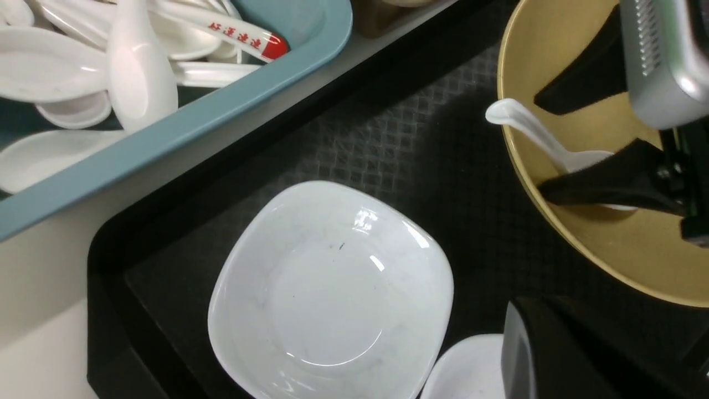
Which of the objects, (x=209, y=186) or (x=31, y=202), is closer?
(x=31, y=202)

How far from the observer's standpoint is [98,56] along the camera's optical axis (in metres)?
0.280

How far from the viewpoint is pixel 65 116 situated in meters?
0.278

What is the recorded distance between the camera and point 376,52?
0.342 meters

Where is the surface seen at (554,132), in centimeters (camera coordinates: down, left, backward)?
(-5.0, -13.3, -33.8)

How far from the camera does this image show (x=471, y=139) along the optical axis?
1.141ft

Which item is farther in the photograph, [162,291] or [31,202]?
[162,291]

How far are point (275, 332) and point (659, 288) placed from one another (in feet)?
0.690

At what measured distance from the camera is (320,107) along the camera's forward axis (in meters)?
0.327

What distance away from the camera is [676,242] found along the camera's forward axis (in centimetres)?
31.5

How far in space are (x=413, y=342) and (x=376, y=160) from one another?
4.66 inches

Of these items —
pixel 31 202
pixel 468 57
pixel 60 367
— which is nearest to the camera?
pixel 31 202

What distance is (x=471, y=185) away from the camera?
338mm

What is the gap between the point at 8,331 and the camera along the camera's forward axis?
26.8cm

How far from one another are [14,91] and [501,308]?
0.303m

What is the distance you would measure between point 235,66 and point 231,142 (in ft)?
0.146

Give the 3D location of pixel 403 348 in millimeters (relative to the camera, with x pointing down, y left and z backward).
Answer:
(81, -27, -284)

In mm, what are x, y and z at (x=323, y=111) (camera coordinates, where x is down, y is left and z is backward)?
(-62, 22, -331)

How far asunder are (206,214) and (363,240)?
0.311 ft

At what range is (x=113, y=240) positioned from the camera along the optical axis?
0.279m

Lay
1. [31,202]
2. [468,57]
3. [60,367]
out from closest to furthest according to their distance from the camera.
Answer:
[31,202] < [60,367] < [468,57]

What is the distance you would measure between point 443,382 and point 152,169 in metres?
0.206

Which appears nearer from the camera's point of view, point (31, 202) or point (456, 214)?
point (31, 202)
